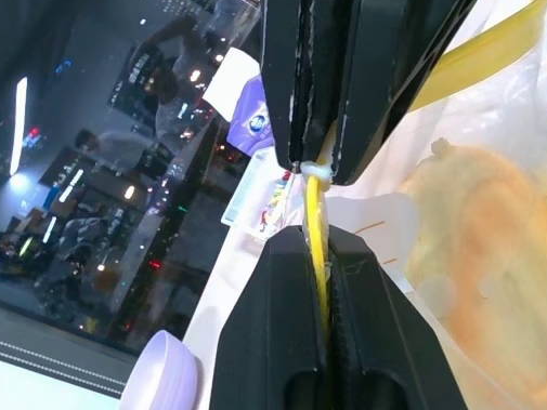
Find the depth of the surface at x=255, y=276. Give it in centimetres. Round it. 7 centimetres
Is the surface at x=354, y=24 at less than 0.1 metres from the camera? yes
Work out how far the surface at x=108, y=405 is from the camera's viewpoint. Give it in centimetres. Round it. 67 centimetres
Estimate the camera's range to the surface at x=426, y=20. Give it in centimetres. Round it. 7 centimetres
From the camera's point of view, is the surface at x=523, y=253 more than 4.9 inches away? yes
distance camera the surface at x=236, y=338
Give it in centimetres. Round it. 6 centimetres
